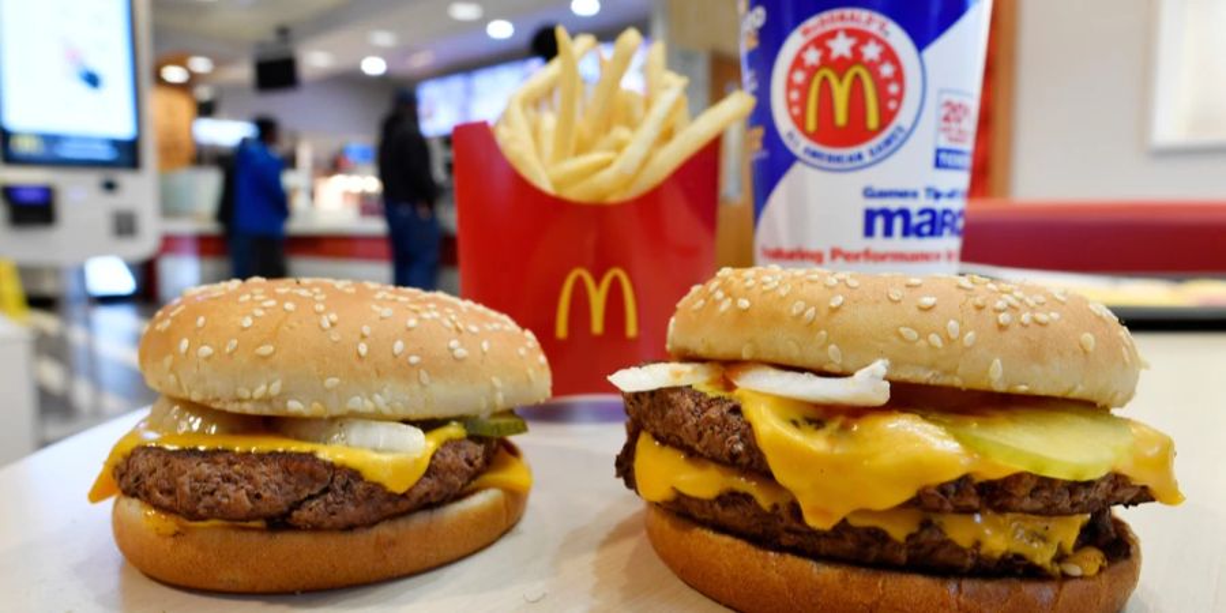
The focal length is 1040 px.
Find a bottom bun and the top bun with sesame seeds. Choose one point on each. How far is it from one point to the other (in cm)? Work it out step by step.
Bottom bun: pixel (308, 546), depth ≈ 23.8 cm
Top bun with sesame seeds: pixel (913, 330), depth ≈ 22.1 cm
Difference in the image plane ≈ 14.3 cm
Depth difference = 23.8 − 22.1 = 1.7 cm
Distance = √(difference in the image plane² + depth difference²) = √(14.3² + 1.7²) = 14.4 cm
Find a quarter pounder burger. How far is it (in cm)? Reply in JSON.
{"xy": [319, 437], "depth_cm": 25.1}
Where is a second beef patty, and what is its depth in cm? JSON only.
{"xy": [289, 485], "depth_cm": 23.9}
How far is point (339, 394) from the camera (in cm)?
24.8
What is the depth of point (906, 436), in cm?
21.3
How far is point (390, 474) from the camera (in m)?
0.244
